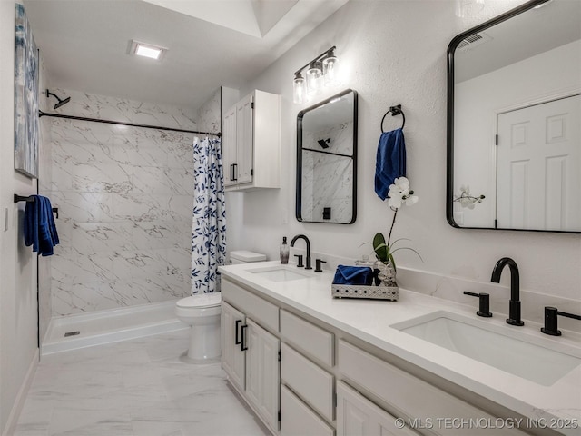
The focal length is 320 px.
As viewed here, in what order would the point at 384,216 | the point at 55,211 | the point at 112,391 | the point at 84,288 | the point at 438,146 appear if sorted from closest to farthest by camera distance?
the point at 438,146 < the point at 384,216 < the point at 112,391 < the point at 55,211 < the point at 84,288

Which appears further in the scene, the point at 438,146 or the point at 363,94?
the point at 363,94

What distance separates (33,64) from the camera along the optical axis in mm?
2207

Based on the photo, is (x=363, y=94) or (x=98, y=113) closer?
(x=363, y=94)

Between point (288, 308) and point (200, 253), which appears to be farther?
point (200, 253)

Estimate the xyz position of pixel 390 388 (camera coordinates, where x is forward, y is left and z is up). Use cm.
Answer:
(97, -31, -52)

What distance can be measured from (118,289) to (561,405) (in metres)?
4.09

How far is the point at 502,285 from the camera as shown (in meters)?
1.23

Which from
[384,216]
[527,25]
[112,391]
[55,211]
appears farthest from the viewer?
[55,211]

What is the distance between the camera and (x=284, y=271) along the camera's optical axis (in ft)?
7.53

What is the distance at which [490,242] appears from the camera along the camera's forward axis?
1.27 meters

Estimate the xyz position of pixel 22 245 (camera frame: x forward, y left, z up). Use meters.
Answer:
(2.04, 1.73, -0.18)

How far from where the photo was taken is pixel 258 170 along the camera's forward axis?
2.55 m

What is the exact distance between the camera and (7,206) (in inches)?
66.7

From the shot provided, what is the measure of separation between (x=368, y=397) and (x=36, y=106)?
291 centimetres

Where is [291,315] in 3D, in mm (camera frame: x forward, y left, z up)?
(1462, -6, -451)

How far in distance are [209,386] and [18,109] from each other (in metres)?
2.14

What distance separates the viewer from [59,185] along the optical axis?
3.48 meters

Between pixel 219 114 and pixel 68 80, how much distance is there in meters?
1.55

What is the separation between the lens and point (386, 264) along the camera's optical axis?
4.76 feet

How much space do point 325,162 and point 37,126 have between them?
2.23m

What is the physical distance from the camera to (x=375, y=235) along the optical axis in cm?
162

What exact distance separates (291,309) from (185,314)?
1465 millimetres
